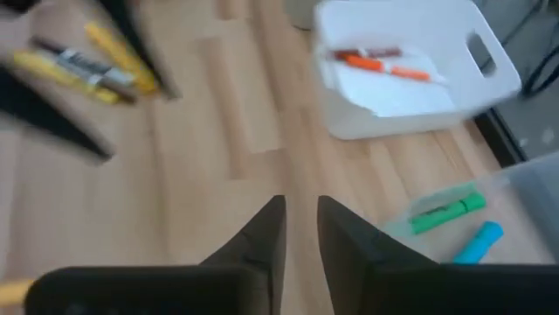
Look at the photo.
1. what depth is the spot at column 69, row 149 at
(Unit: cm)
29.1 centimetres.
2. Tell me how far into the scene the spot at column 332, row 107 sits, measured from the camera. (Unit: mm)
297 millimetres.
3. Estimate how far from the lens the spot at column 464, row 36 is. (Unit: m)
0.336 metres.
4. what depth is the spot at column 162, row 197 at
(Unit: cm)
28.3 centimetres.
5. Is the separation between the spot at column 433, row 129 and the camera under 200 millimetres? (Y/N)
N.
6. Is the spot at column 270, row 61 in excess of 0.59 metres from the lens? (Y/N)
N.
